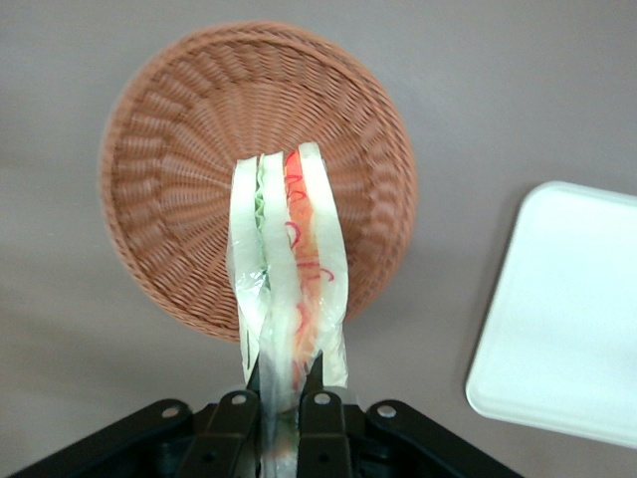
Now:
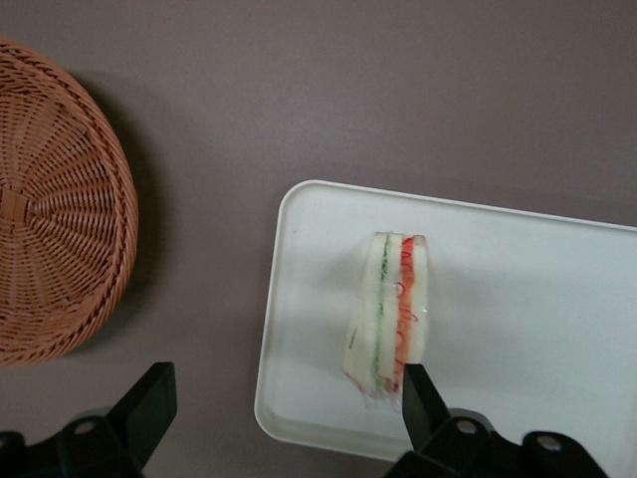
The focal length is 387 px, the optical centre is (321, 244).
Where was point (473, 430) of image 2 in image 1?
on the gripper
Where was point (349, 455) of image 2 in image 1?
[543, 431]
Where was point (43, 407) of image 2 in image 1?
hidden
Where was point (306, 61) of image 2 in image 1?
[560, 66]
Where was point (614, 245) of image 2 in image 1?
out of view
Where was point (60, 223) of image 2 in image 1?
hidden
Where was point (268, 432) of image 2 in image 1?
[477, 410]
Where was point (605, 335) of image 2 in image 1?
out of view
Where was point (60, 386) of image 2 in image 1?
hidden
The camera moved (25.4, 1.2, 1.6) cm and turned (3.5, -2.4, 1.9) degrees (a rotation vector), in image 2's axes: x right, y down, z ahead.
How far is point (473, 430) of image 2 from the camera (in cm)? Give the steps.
Same point in image 1: it moves with the camera, so can't triangulate
Estimated depth ≈ 10.0 cm
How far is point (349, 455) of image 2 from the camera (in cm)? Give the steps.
Same point in image 1: (543, 431)
Lens distortion: small
Corrected for the turn = (543, 431) rotated by (-3.5, 2.4, -1.9) degrees = (580, 458)
Parallax in x = 580 - 349 = 231 px
Pixels from centre = 580 - 321 = 259 px
Depth = (focal length × move right - pixels from centre × move ahead) / parallax = (387 × 25.4 - 259 × 1.6) / 231 = (9829.8 - 414.4) / 231 = 9415.4 / 231 = 40.8 cm
